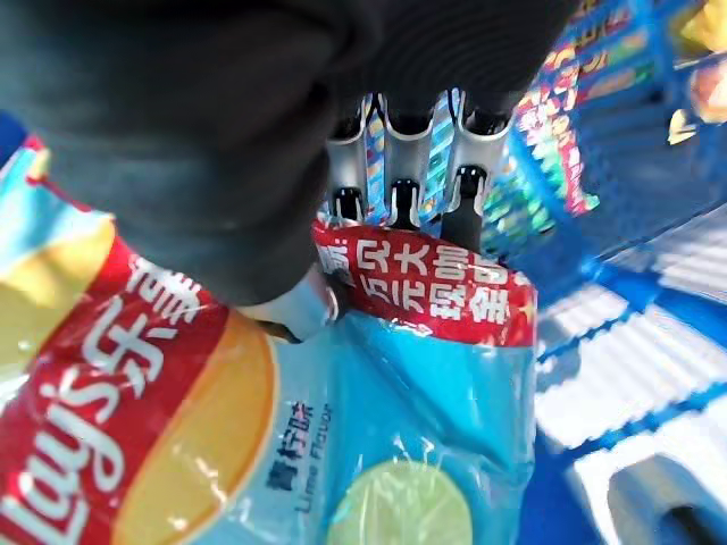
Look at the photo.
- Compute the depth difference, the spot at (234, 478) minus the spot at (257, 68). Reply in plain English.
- The range offset of the spot at (234, 478) beyond the spot at (257, 68) is 1.4 in.
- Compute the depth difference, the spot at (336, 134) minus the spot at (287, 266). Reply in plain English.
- The range offset of the spot at (336, 134) beyond the spot at (287, 266) is 2.3 in.
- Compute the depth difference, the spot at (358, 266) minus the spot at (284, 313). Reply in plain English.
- The range offset of the spot at (358, 266) beyond the spot at (284, 313) is 1.3 in.
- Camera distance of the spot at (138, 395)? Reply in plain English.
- The camera is separated from the spot at (138, 395) by 3.2 in.
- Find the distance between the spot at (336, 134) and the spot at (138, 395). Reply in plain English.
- A string stretched from the spot at (336, 134) to the spot at (138, 395) would measure 4.1 in.
